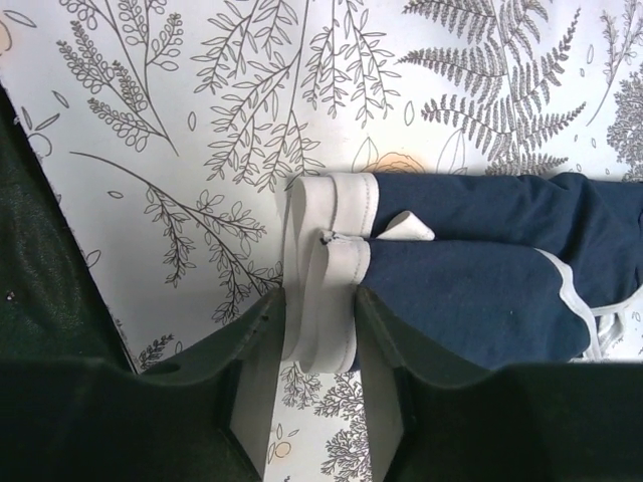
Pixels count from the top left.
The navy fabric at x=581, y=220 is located 139 millimetres from the end effector's fingertips.
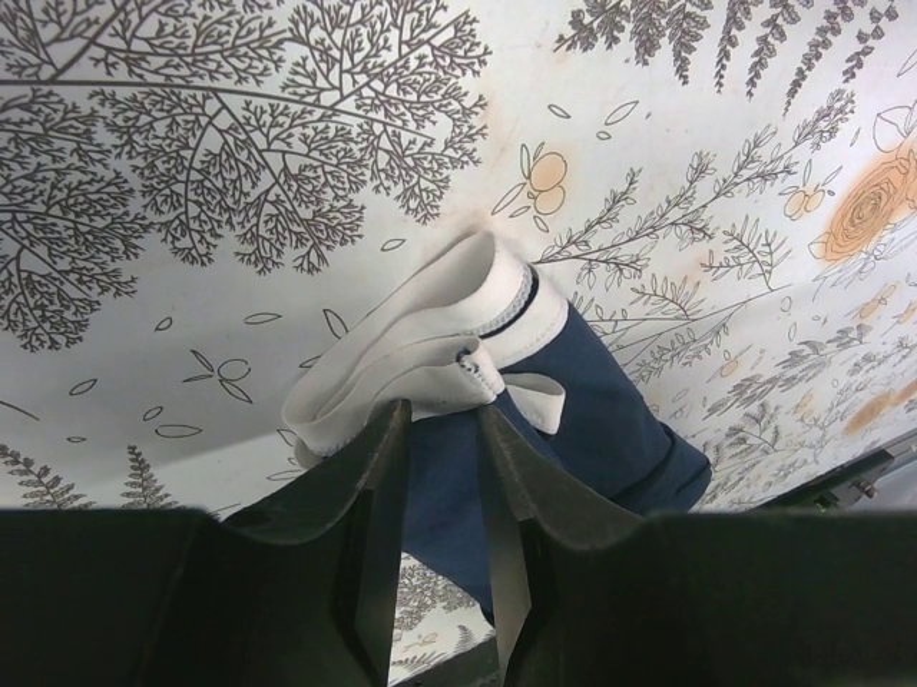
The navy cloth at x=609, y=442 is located 74 millimetres from the end effector's fingertips.
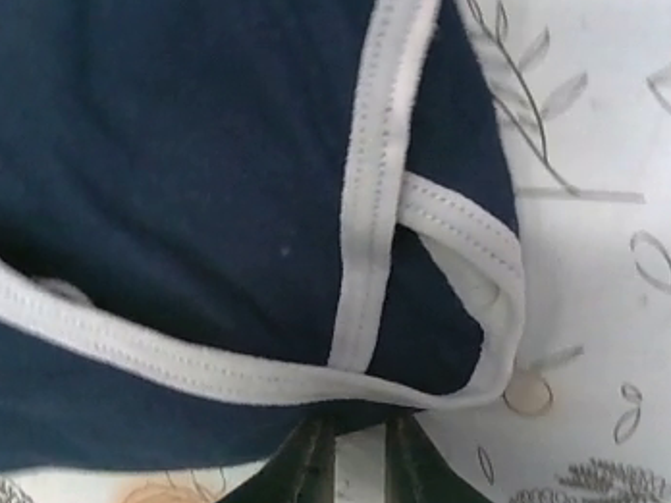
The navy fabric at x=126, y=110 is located 73 millimetres from the end effector's fingertips.
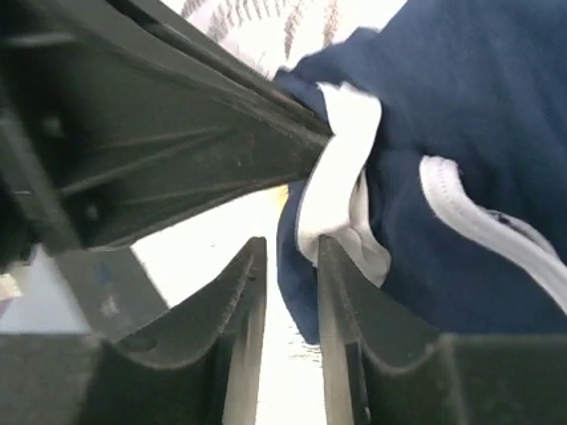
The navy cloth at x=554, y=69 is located 81 millimetres from the end effector's fingertips.
